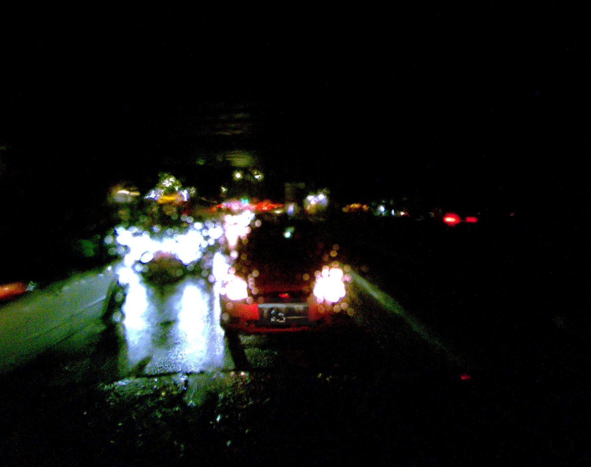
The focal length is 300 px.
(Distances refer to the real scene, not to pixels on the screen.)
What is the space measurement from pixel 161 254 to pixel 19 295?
225 inches

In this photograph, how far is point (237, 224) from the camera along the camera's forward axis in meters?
34.6

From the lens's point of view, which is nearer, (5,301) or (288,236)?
(5,301)

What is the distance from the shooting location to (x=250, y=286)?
3.67 meters

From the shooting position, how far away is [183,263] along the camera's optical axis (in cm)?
823

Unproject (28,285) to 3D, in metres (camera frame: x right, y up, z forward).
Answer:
(-2.50, -0.48, 2.75)

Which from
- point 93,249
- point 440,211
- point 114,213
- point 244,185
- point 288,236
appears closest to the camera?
point 93,249

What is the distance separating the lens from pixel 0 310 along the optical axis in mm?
2348

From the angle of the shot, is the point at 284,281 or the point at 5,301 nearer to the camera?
the point at 5,301

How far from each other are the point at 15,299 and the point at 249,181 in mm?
72417

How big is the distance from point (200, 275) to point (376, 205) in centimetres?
5988

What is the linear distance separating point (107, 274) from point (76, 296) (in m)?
0.71

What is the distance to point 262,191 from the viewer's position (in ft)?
231

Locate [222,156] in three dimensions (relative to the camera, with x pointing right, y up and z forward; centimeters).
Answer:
(-454, 473, 1798)

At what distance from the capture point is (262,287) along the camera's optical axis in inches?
142

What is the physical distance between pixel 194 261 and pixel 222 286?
15.3 ft

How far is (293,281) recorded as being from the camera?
3.81 m

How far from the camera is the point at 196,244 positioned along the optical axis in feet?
27.9

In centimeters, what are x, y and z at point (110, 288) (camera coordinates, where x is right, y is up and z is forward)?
(-258, -76, 413)

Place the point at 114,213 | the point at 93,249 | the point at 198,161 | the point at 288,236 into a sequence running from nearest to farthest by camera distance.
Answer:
the point at 93,249 < the point at 288,236 < the point at 198,161 < the point at 114,213

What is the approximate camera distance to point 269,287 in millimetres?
3655

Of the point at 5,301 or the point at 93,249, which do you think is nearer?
the point at 5,301

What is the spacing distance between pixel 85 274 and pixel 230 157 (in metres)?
15.3
